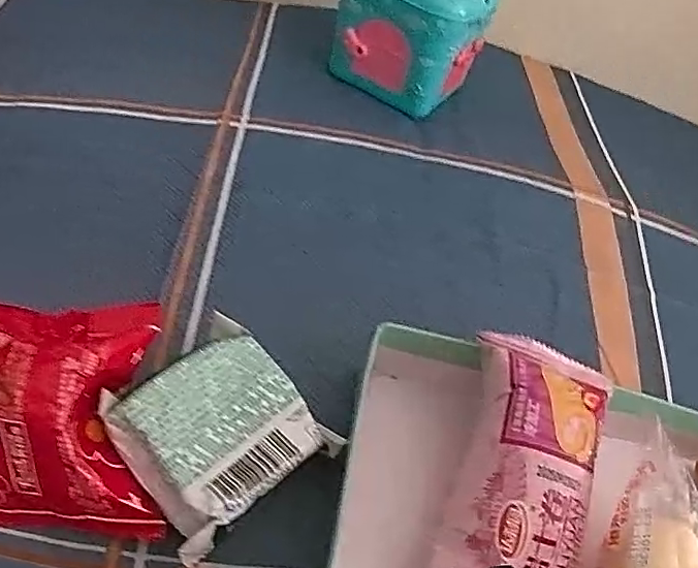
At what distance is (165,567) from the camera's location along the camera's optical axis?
19.3 cm

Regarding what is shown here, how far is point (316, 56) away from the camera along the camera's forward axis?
40.2cm

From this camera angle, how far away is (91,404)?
184 mm

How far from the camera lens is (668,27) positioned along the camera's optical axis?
44.3 cm

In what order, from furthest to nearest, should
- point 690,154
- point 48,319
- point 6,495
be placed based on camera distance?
point 690,154
point 48,319
point 6,495

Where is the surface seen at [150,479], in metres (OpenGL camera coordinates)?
(-0.062, -0.061, -0.186)

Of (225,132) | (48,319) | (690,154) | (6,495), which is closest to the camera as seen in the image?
(6,495)

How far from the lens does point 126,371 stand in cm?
19.7

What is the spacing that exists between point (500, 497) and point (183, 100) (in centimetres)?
26.5

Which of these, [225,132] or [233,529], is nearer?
[233,529]

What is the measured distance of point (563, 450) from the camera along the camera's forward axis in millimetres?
207

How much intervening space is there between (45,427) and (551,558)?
16.9cm

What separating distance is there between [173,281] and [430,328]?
113 mm

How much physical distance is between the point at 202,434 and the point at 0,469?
6.7 cm

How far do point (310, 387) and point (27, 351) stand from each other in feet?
0.364

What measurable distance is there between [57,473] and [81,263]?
0.114 m

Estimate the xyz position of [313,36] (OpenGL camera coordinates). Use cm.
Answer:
(-1.8, 17.2, -41.8)

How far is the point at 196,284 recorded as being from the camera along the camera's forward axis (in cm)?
26.5

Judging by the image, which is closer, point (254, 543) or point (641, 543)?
point (641, 543)

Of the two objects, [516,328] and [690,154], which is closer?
[516,328]

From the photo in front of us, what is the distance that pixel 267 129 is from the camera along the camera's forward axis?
337mm

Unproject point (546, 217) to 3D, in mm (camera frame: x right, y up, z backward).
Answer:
(112, 40, -346)

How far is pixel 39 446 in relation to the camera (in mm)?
167
